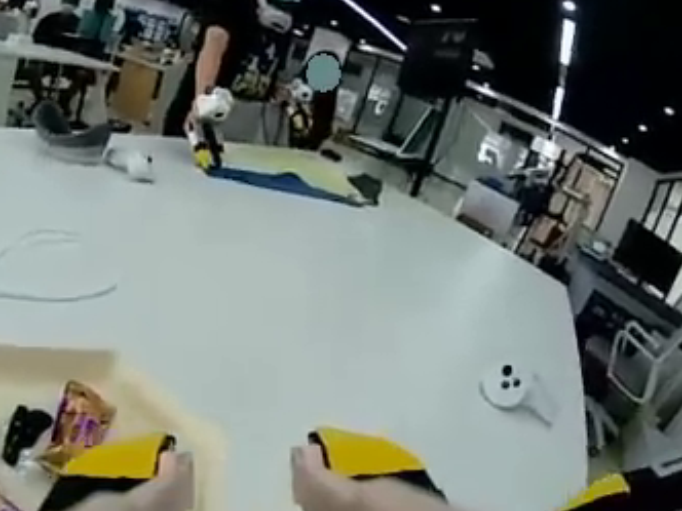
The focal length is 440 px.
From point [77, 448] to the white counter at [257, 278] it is 0.382 m.
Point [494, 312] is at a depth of 0.857 m.
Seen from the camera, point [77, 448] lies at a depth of 0.207 m.
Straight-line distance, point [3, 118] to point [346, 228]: 2.365 m.
